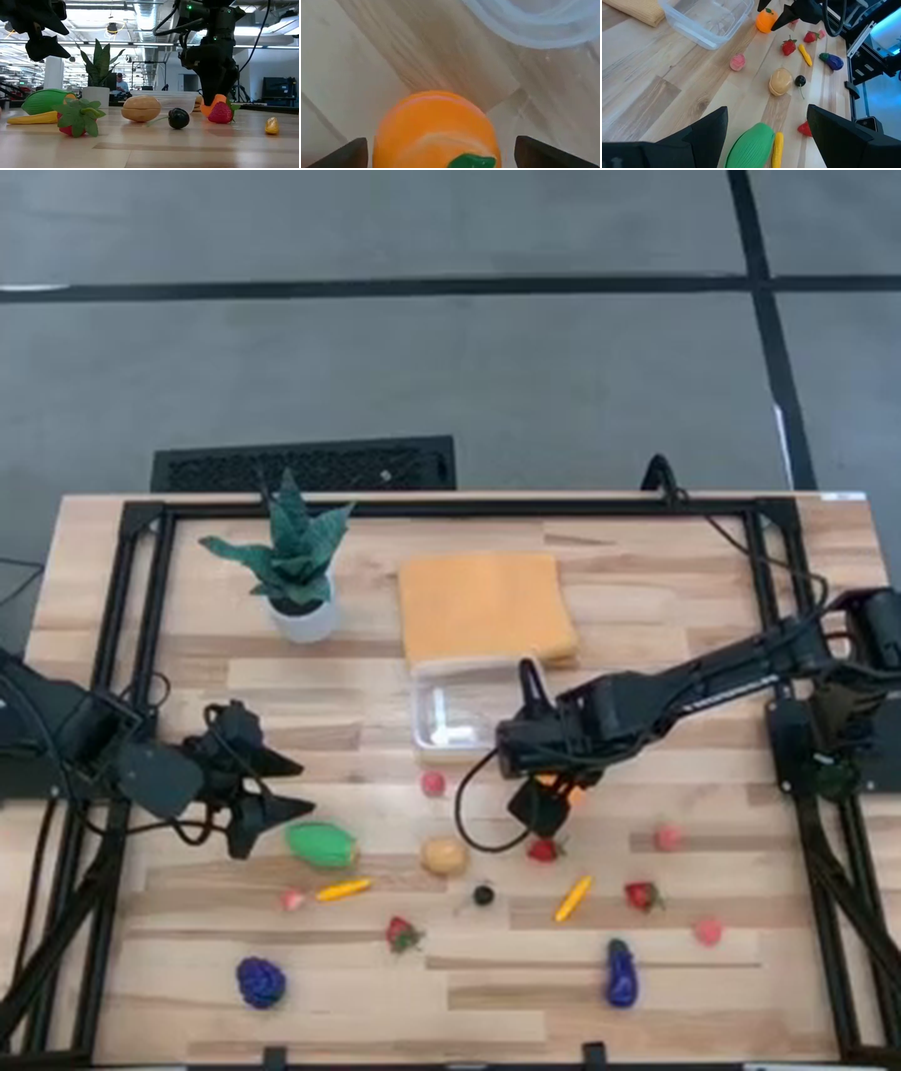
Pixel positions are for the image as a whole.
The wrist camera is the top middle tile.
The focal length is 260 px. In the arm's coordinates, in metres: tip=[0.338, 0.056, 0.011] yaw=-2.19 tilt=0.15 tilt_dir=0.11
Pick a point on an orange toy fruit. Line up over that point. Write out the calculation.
Orange toy fruit: at (435, 158)
Spot straight below the gripper: (443, 146)
Gap right in the image ≈ -0.002 m
Gap up in the image ≈ 0.005 m, after correcting for the viewing angle (in raw pixels, the point is below the landing spot)
Image right, in the arm's axes = (cos(yaw), sin(yaw)) = (cos(-2.19), sin(-2.19)) = (-0.580, -0.814)
Image up, in the arm's axes = (-sin(yaw), cos(yaw)) = (0.814, -0.580)
Move = gap right × image right + gap up × image up = -0.002 × (-0.580, -0.814) + 0.005 × (0.814, -0.580) = (0.005, -0.001) m
Target = tip + move = (0.338, 0.056) + (0.005, -0.001) = (0.343, 0.055) m
Distance to move = √(0.005² + (-0.001)²) = 0.005 m
Lined up to begin with (within 0.02 m)? 0.005 < 0.02, so yes
